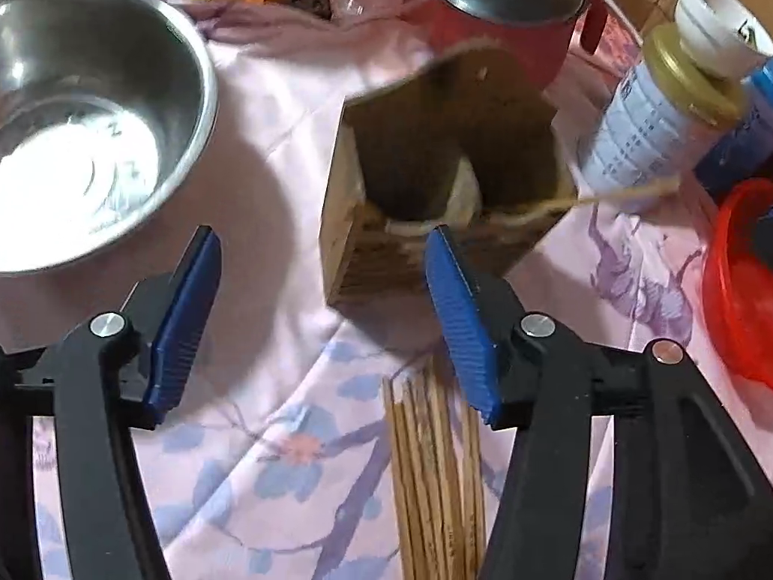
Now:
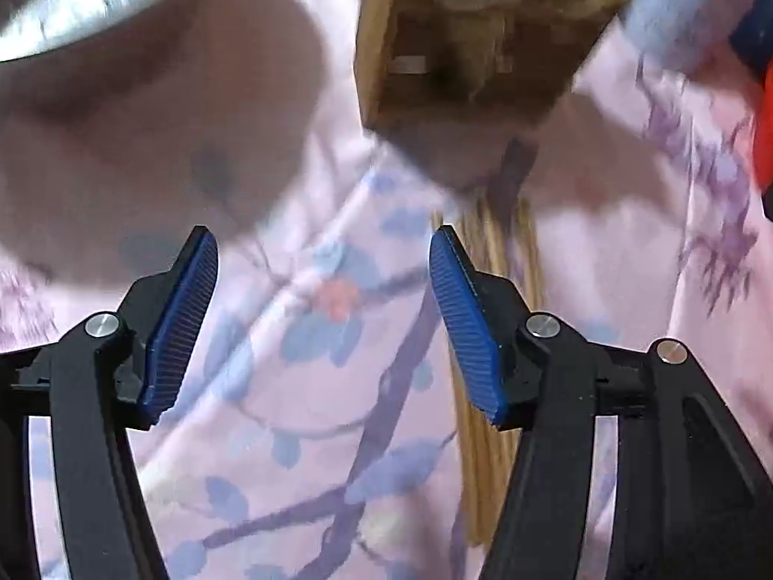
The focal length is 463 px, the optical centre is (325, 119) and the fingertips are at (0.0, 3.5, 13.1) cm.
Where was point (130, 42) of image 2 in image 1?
[115, 245]
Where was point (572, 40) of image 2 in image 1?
[519, 240]
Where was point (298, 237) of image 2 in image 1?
[268, 402]
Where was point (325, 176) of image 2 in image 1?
[292, 348]
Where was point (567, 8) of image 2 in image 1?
[514, 220]
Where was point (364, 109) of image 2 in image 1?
[327, 287]
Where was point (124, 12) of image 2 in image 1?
[109, 227]
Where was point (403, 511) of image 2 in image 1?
out of view
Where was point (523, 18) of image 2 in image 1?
[470, 236]
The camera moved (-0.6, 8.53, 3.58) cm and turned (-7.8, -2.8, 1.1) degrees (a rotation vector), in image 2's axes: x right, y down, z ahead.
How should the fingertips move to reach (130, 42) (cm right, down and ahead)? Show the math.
Match in image 1: (115, 245)
Lens distortion: too large to triangulate
Depth by eye ≈ 24.7 cm
Right of the camera ≈ -11.3 cm
Down from the camera ≈ -4.5 cm
Offset = (right, down, depth) - fingertips = (-11.3, -4.5, 24.7) - (0.0, 3.5, 13.1) = (-11.3, -8.0, 11.6) cm
If I closed now, would that point be between the fingertips? no
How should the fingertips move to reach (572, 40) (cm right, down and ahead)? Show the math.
Match in image 1: (519, 240)
Lens distortion: too large to triangulate
Depth by eye ≈ 24.6 cm
Right of the camera ≈ 14.8 cm
Down from the camera ≈ -4.8 cm
Offset = (right, down, depth) - fingertips = (14.8, -4.8, 24.6) - (0.0, 3.5, 13.1) = (14.8, -8.3, 11.5) cm
If I closed now, would that point be between the fingertips? no
